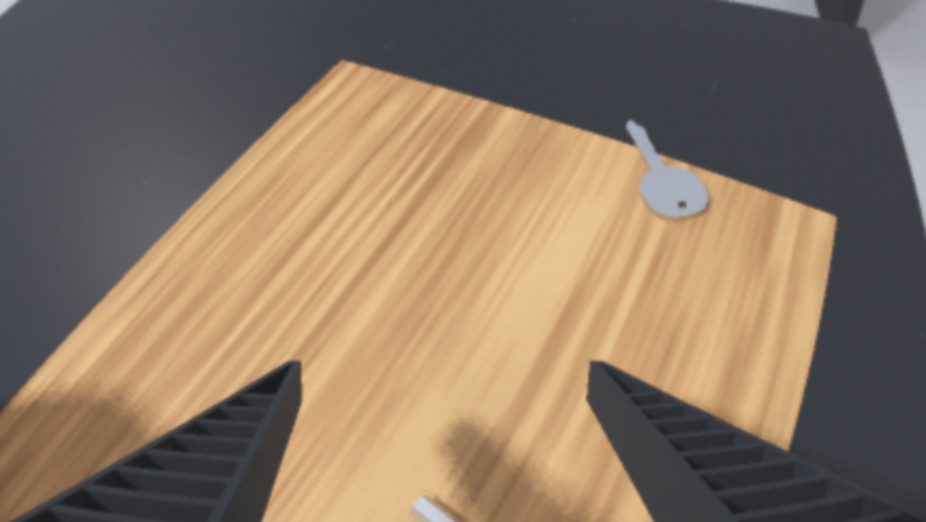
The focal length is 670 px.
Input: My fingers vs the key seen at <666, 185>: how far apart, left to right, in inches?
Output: From here, 3.6 in to the right.
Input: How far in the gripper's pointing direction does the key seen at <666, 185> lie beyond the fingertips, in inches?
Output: Approx. 3.8 in.
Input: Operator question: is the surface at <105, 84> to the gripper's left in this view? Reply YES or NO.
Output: YES.
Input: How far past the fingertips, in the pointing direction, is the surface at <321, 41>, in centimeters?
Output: Estimated 20.2 cm.
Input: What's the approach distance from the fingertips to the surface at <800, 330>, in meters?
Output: It's 0.043 m.
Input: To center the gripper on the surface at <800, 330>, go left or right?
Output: Right, as far as I can tell.
